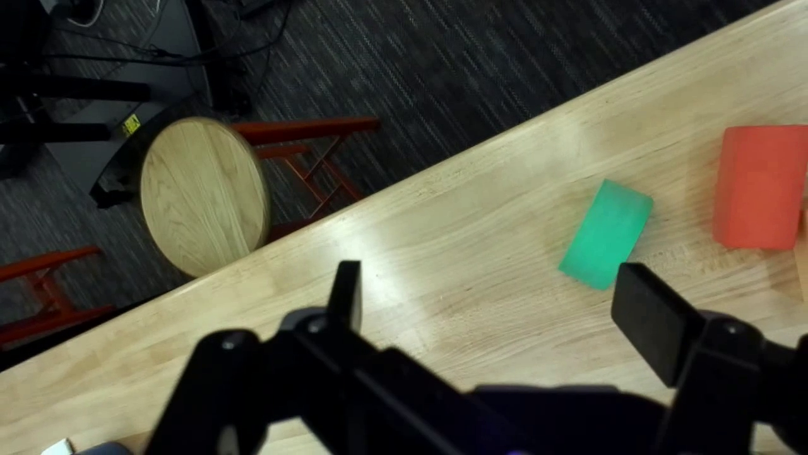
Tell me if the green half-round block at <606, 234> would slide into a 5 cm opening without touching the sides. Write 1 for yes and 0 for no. 1
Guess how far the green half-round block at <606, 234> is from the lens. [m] Approximately 0.323 m.
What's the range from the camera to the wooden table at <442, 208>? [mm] I'd say 404 mm.
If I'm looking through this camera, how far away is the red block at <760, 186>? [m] Looks like 0.285 m.
